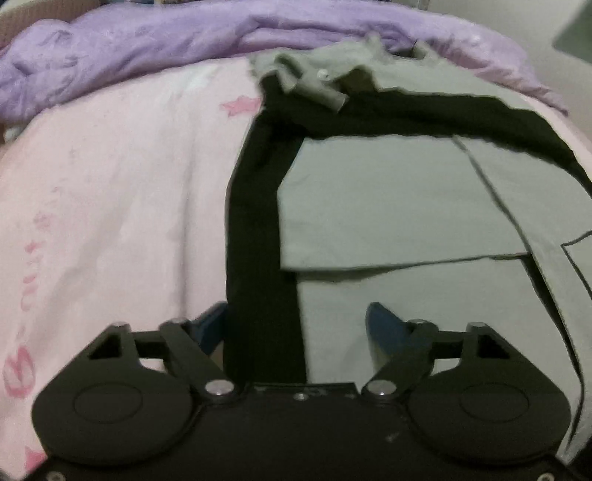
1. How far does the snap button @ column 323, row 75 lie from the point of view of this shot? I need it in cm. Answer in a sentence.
Measured from the camera, the snap button @ column 323, row 75 is 27.4 centimetres away.
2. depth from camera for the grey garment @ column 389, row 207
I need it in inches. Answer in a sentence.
The range from the camera to the grey garment @ column 389, row 207 is 8.2 inches.
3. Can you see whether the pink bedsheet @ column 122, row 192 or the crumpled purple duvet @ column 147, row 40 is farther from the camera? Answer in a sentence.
Of the pink bedsheet @ column 122, row 192 and the crumpled purple duvet @ column 147, row 40, the camera is farther from the crumpled purple duvet.
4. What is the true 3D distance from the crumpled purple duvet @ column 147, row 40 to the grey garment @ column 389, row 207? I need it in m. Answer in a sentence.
The grey garment @ column 389, row 207 lies at a distance from the crumpled purple duvet @ column 147, row 40 of about 0.538 metres.
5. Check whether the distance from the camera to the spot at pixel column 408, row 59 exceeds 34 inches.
Nope.
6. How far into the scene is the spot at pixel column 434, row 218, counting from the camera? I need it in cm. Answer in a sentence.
Along the camera's viewing axis, the spot at pixel column 434, row 218 is 20.5 centimetres out.
